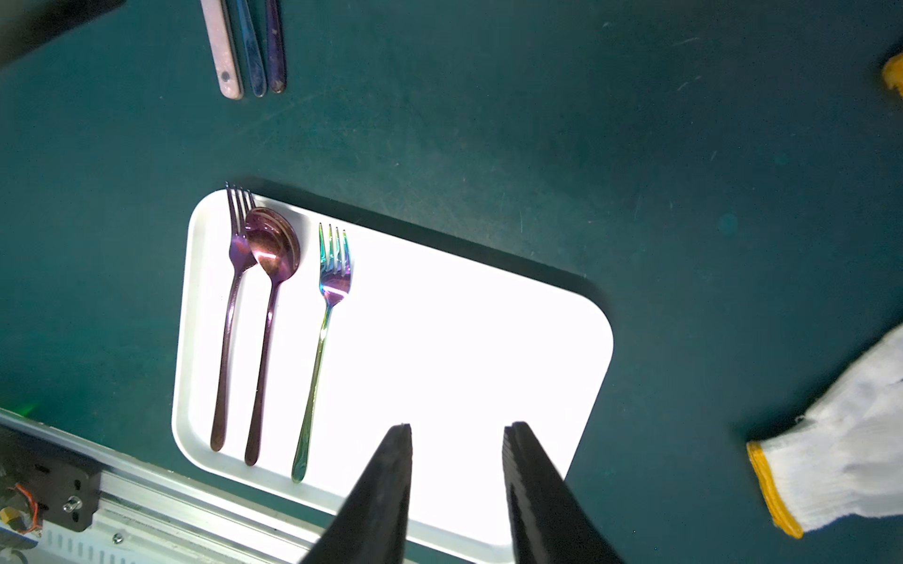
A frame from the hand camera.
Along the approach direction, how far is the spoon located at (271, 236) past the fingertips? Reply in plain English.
To be level with the spoon located at (271, 236), the gripper must still advance 0.143m.
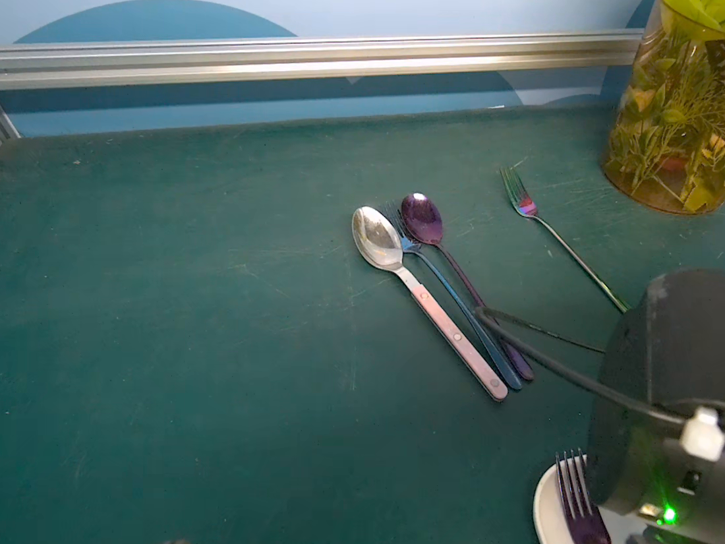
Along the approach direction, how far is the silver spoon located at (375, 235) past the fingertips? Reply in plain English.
To be level with the silver spoon located at (375, 235), the gripper must still advance 0.307m.
